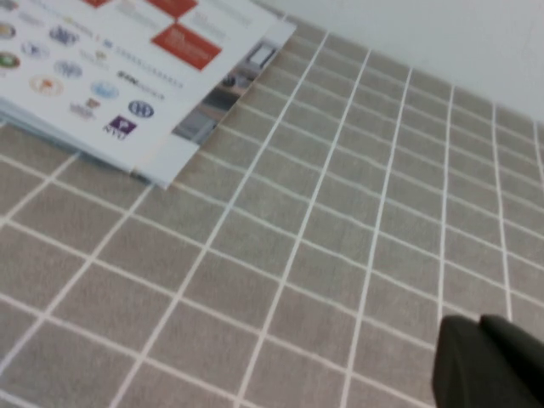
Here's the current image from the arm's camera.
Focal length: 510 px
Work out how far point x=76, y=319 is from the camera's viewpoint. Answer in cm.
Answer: 24.8 centimetres
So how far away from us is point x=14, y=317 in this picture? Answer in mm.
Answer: 239 millimetres
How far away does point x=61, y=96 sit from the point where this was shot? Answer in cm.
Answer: 32.2 centimetres
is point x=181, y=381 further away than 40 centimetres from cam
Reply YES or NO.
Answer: NO
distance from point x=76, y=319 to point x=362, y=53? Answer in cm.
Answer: 42.9 centimetres
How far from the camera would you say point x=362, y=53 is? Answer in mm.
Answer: 559 millimetres
